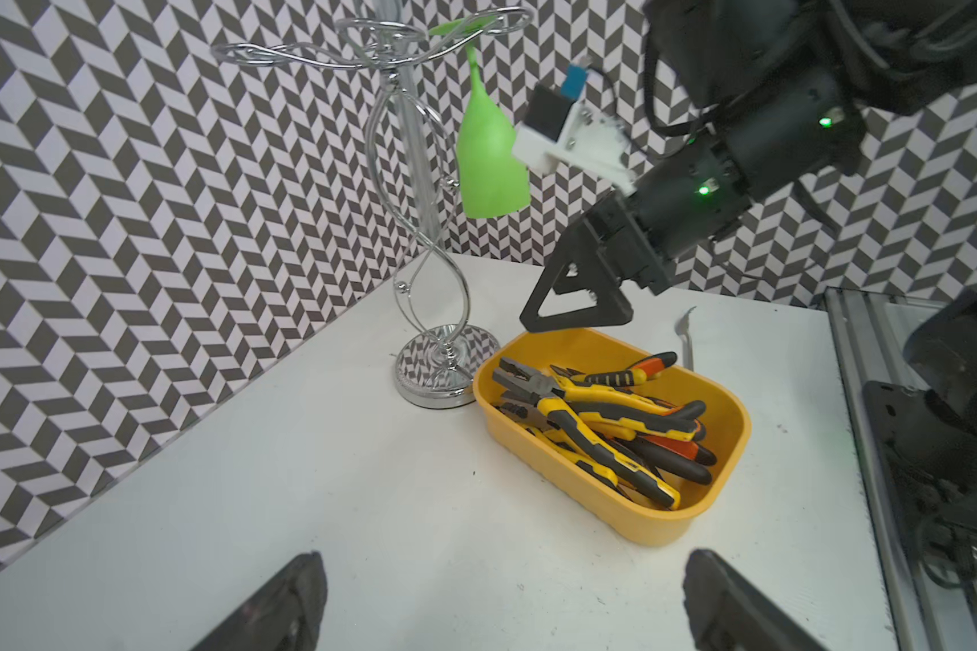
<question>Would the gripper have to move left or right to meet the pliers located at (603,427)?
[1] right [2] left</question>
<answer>1</answer>
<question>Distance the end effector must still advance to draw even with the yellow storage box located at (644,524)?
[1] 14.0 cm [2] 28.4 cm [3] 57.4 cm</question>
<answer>1</answer>
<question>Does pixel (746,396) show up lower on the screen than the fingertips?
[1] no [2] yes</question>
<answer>1</answer>
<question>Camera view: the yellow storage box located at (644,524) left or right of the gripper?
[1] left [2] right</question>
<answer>2</answer>
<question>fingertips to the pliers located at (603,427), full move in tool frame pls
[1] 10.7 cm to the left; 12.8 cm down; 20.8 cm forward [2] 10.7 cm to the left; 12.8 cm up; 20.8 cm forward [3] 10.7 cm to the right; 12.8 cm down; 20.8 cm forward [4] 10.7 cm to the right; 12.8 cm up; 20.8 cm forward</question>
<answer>3</answer>
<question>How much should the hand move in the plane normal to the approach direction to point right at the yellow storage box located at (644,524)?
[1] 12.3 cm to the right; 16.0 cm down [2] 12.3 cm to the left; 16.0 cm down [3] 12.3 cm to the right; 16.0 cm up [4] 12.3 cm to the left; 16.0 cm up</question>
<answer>1</answer>
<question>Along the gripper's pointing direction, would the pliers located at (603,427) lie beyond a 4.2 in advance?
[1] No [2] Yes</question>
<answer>2</answer>
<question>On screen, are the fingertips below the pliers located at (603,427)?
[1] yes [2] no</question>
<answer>1</answer>
